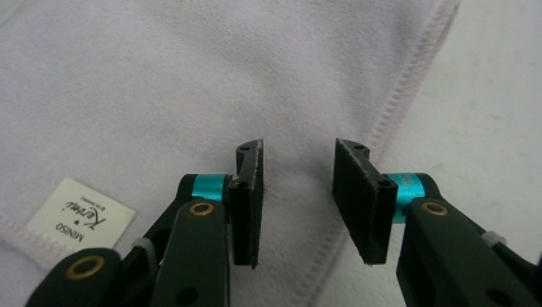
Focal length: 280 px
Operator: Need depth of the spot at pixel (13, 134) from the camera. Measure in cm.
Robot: 14.2 centimetres.
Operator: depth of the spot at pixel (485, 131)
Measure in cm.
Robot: 13.8 centimetres.
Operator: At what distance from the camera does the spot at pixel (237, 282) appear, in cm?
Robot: 11.2 centimetres.
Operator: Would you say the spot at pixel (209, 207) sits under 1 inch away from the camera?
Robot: No.
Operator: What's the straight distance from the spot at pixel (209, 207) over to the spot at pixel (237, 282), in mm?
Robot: 58 millimetres.
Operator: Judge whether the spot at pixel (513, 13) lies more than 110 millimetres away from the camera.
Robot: Yes.
